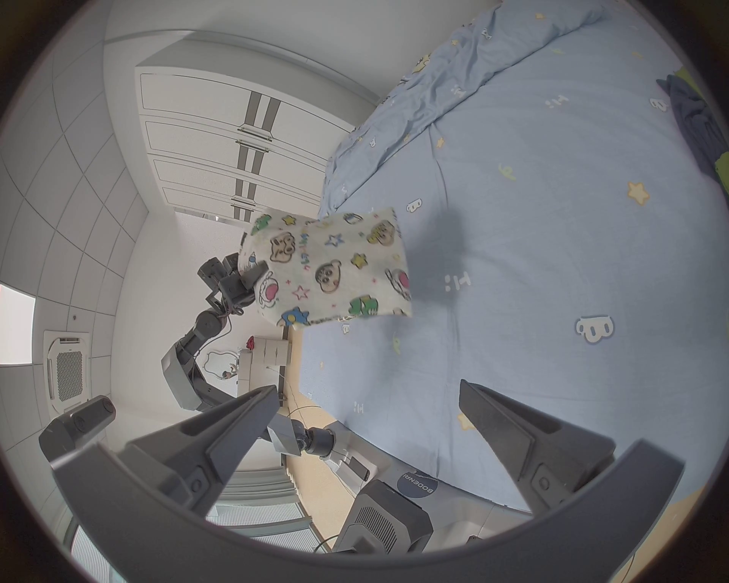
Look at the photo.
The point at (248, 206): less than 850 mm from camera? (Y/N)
N

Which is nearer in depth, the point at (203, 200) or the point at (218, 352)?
point at (203, 200)

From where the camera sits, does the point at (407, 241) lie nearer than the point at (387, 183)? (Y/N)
Y

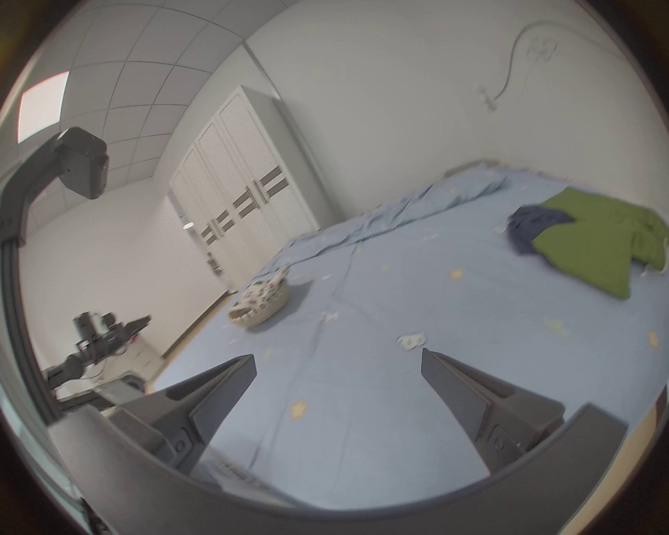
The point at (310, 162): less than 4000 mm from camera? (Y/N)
Y

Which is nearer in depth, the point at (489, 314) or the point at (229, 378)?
point at (229, 378)

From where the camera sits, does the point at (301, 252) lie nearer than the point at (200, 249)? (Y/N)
Y

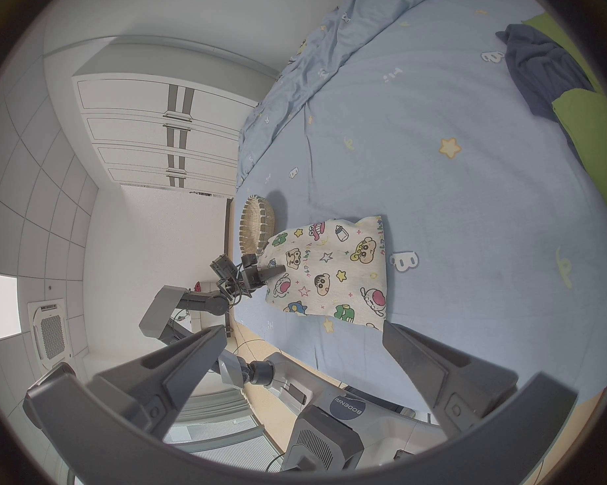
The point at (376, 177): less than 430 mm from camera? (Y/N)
Y

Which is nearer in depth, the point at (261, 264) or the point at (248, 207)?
point at (261, 264)

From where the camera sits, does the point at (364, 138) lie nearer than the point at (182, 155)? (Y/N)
Y

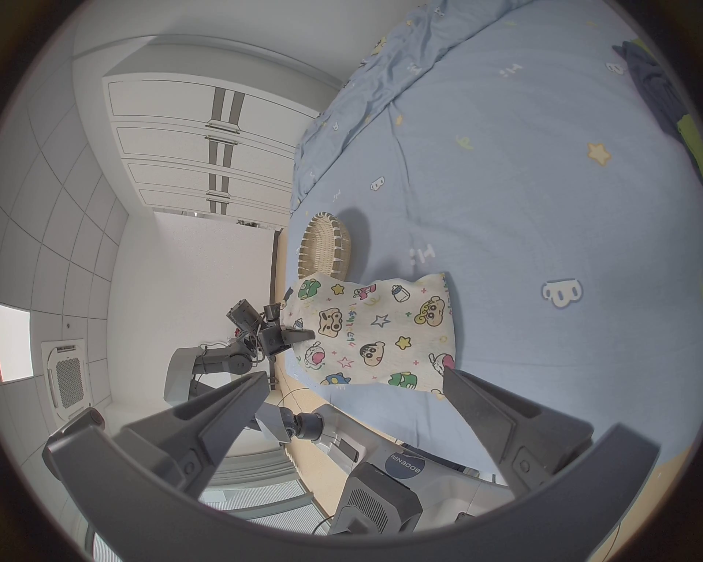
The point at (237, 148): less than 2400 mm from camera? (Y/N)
Y

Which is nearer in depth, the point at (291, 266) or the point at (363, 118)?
point at (363, 118)

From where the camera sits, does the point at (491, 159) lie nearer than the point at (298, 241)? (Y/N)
Y

